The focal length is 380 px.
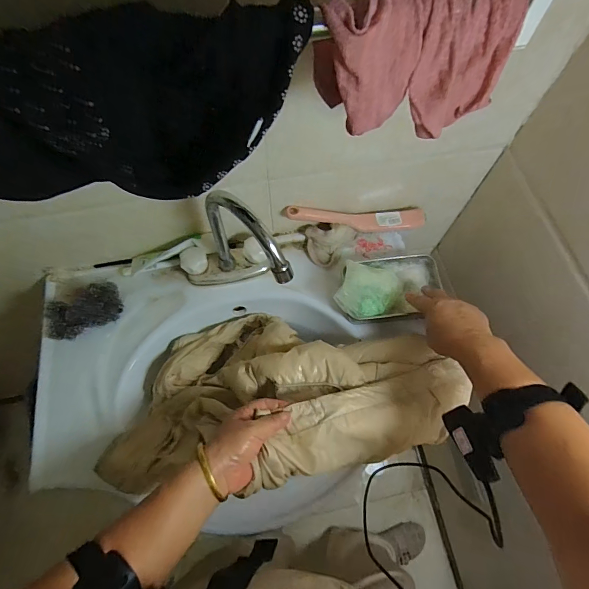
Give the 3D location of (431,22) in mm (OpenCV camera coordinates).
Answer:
(91, -181, 252)

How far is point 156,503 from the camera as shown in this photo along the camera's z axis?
34.7cm

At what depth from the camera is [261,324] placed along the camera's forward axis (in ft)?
2.11

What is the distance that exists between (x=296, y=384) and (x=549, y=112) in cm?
46.8

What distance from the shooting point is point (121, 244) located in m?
0.61

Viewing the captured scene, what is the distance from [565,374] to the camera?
0.52 metres

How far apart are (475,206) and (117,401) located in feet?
2.11

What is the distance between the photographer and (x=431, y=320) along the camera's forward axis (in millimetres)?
473

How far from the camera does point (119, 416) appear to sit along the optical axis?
0.56 m

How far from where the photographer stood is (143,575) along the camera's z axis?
0.31 metres

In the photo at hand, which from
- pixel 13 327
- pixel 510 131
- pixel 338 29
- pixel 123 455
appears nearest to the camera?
pixel 338 29

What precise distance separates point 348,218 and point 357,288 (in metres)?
0.13

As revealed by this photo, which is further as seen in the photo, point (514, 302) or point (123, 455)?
point (514, 302)

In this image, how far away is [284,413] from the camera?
1.476ft

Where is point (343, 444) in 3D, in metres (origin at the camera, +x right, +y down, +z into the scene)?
(0.059, 0.180, 0.453)

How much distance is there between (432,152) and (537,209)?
0.16m

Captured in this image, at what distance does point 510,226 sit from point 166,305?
54.2 centimetres

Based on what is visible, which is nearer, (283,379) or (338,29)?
(338,29)

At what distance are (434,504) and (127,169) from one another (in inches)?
48.49

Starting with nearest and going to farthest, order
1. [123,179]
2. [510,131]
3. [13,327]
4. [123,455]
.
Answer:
[123,179]
[123,455]
[510,131]
[13,327]

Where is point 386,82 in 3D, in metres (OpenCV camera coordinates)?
(0.068, -0.157, 0.279)

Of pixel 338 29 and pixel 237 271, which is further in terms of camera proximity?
pixel 237 271

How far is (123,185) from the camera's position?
0.962ft
